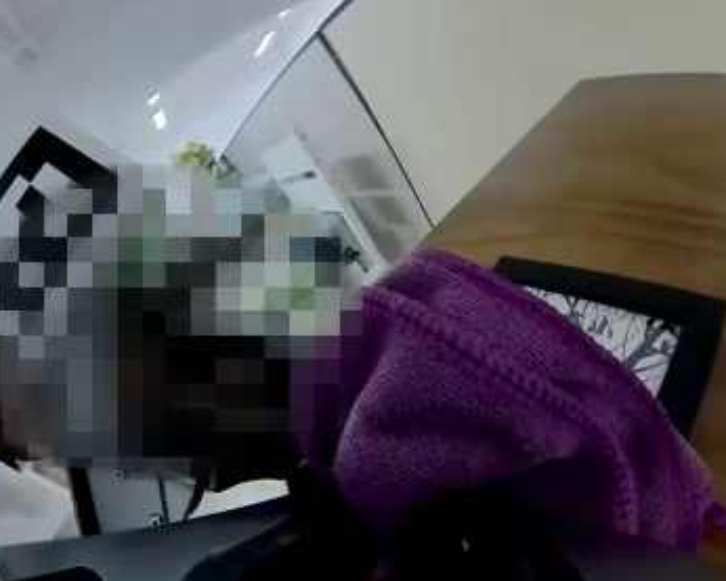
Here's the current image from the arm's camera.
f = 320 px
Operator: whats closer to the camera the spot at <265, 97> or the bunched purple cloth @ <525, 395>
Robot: the bunched purple cloth @ <525, 395>
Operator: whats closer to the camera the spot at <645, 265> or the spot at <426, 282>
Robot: the spot at <426, 282>
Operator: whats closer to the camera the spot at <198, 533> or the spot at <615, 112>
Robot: the spot at <198, 533>
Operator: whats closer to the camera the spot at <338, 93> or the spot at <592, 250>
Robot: the spot at <592, 250>
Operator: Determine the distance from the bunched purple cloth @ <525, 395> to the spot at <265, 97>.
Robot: approximately 129 centimetres
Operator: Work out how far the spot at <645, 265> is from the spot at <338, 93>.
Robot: approximately 83 centimetres
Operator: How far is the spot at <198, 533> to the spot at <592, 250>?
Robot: approximately 21 centimetres
